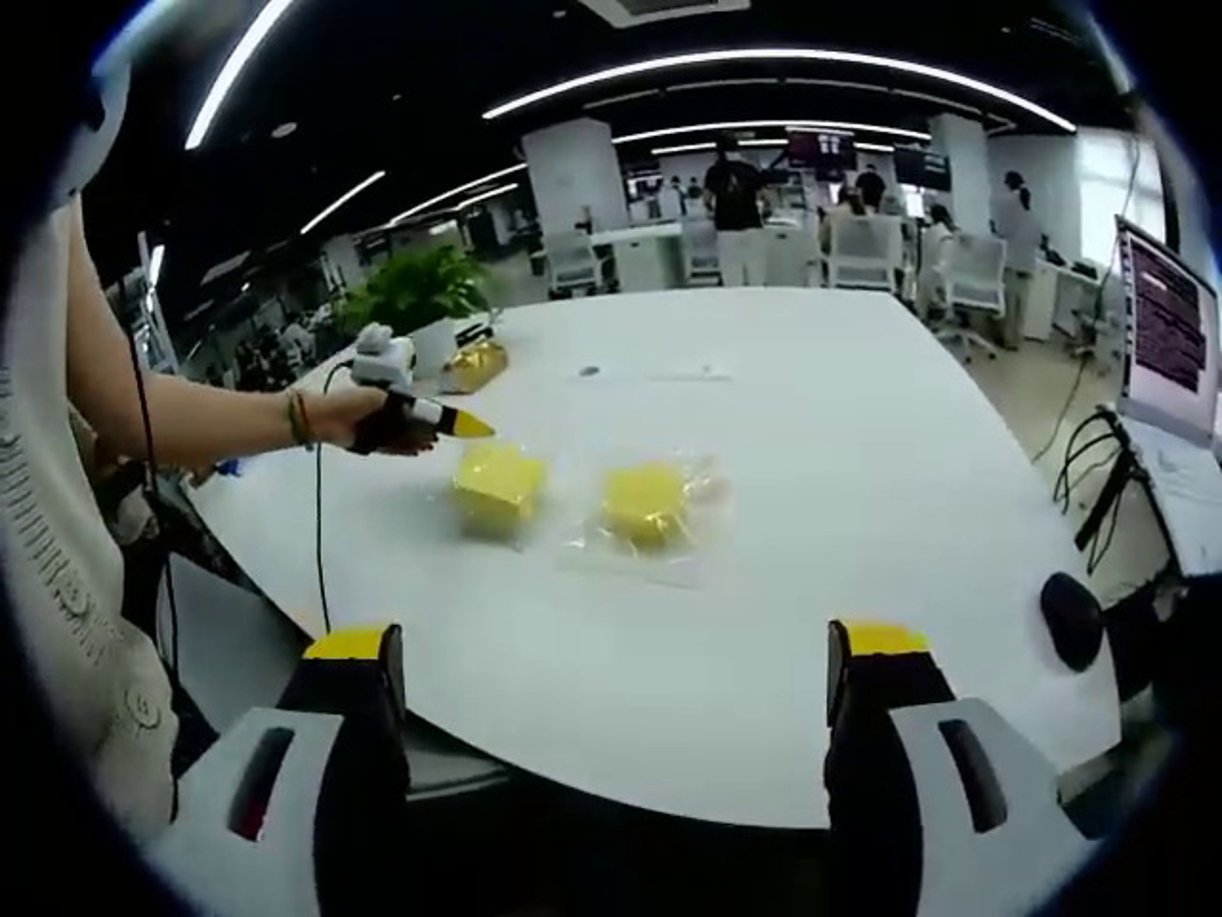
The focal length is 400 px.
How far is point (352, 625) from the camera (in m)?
0.33
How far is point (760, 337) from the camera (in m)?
0.73
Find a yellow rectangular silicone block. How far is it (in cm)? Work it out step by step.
Location: (642, 497)
Opposite edges: (644, 465), (644, 547)
Span in pixels = 547 - 465 = 82 px
True span ~ 8.0 cm
Depth = focal length * true span / span in pixels = 400 * 8.0 / 82 = 39.0 cm
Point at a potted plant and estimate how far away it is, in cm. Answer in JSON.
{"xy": [426, 287], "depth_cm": 78.5}
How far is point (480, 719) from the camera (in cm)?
24.6
